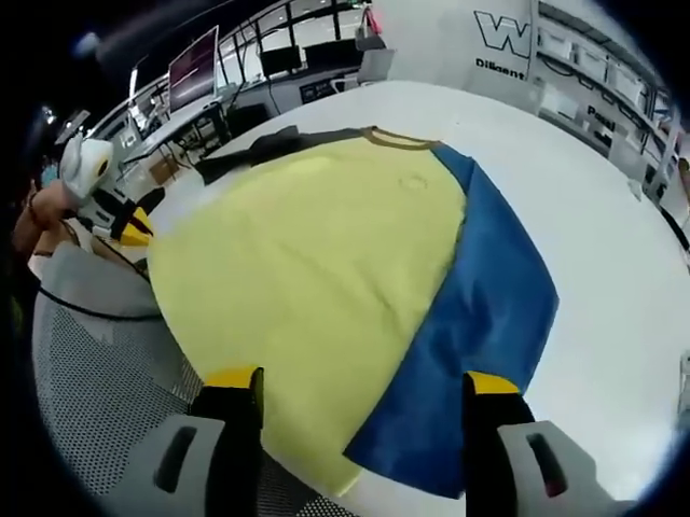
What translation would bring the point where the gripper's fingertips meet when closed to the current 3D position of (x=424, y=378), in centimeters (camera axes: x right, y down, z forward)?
(3.2, 1.7, 0.4)

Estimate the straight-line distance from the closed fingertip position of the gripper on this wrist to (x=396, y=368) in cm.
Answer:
2.3

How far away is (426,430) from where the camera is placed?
0.11 m

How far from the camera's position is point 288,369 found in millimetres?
145

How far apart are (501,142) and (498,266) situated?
0.35 m

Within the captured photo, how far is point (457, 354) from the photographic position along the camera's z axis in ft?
0.45

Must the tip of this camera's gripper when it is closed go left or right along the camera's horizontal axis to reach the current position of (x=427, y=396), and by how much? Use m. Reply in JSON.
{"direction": "right", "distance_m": 0.034}

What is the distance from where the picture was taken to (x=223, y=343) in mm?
158

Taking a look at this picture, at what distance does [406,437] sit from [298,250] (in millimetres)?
179

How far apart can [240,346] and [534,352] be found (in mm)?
233

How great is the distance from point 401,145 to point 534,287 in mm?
278

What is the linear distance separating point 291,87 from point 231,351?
227.2 centimetres

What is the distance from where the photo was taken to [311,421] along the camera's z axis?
0.12m

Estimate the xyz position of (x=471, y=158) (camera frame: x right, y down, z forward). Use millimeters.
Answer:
(173, -167, 285)

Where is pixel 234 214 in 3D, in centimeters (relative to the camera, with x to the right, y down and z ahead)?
(-15.4, -6.8, 25.0)

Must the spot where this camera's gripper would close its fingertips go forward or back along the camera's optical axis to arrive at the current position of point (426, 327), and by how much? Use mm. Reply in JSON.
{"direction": "forward", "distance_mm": 23}

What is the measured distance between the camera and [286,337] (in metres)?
0.16

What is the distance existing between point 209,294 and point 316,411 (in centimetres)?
14.8

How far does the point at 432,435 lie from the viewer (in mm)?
110

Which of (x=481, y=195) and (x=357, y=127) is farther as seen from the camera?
(x=357, y=127)

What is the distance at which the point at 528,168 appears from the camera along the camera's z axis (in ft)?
0.94

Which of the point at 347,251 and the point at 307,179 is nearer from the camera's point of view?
the point at 347,251

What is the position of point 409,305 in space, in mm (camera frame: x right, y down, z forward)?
(39, 28, 167)

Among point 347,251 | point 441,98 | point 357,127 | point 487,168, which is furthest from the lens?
point 441,98

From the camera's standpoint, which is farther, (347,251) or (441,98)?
(441,98)

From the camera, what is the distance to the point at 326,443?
11.3cm

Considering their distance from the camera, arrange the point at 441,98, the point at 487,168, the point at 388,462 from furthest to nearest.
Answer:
1. the point at 441,98
2. the point at 487,168
3. the point at 388,462
